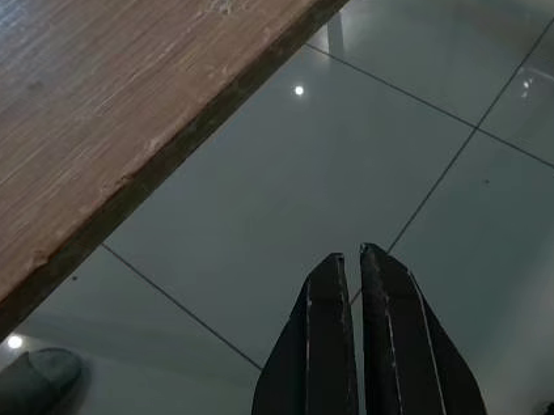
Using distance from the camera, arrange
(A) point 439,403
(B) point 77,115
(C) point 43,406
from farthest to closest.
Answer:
(C) point 43,406
(B) point 77,115
(A) point 439,403

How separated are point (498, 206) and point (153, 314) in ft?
1.887

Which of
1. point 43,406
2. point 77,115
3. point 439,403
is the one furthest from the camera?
point 43,406

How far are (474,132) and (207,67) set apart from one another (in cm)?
81.9

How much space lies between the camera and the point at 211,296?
0.832m

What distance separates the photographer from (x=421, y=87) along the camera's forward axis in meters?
0.945

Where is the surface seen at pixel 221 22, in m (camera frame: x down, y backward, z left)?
(-0.061, -0.175, 0.018)

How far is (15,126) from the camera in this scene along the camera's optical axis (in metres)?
0.164

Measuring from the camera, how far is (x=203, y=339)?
81.1 cm

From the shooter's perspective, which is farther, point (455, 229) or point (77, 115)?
point (455, 229)

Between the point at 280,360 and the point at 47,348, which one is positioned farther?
the point at 47,348

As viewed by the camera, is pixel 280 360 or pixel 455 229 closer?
pixel 280 360

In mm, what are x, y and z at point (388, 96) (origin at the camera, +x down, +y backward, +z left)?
(-201, -943, -200)

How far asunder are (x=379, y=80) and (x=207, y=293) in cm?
48.9

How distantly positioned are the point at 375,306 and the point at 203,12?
5.12 inches

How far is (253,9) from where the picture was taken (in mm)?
176

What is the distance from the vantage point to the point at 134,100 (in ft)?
0.537

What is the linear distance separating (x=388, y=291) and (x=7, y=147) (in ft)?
0.417

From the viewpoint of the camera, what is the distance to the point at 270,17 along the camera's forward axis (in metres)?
0.174

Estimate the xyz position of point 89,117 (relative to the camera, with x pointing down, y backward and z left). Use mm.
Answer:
(-27, -162, 57)

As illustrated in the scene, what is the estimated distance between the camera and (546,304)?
0.783 meters

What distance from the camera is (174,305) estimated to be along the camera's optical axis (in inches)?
32.80

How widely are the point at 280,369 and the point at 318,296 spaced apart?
0.048ft
